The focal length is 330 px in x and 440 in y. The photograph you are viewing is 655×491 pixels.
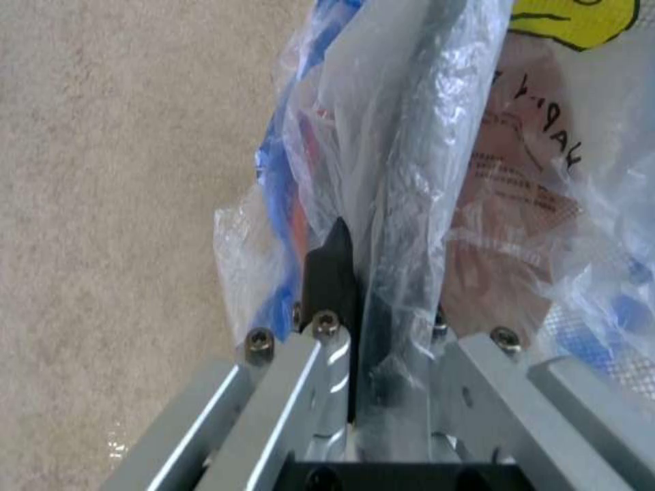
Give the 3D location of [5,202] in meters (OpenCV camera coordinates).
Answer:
(-0.339, -0.032, 0.344)

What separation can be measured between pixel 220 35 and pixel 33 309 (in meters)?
0.31

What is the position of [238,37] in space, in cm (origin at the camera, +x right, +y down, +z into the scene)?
(-10.8, -18.7, 40.0)

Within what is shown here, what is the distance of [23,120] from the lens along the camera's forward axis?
345 millimetres

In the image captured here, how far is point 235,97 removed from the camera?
403 mm

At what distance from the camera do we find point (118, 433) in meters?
0.38

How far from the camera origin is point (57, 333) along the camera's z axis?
0.36 m

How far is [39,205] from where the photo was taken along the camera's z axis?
35.2cm

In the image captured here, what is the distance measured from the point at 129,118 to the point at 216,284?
173 mm

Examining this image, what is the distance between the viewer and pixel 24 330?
0.35m

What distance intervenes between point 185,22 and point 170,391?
0.33m

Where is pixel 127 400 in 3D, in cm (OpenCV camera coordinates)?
(-23.5, 13.8, 38.5)

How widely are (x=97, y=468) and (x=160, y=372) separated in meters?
0.10

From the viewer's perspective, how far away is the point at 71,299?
1.196ft

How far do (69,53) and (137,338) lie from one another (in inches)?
9.67

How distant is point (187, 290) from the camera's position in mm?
400

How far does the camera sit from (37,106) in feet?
1.14

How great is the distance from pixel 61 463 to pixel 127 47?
359 millimetres
